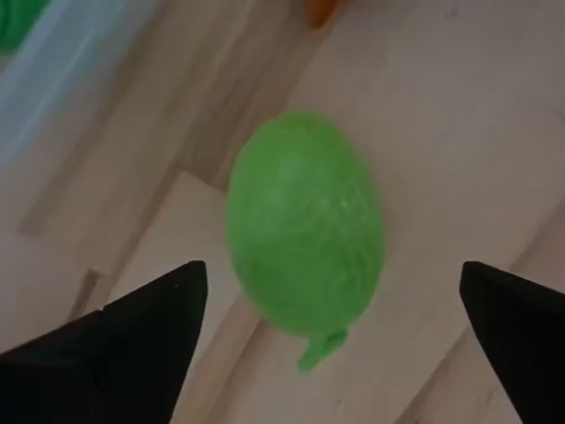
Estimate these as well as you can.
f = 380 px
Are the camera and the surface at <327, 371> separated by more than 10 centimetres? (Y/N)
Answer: Y
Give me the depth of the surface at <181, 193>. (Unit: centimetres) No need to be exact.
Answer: 14 centimetres
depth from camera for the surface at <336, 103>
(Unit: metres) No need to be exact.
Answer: 0.14 metres
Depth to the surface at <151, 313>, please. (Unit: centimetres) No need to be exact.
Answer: 8 centimetres
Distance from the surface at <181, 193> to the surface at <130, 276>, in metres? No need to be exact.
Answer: 0.04 metres
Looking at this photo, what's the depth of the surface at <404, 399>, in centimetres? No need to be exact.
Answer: 17 centimetres
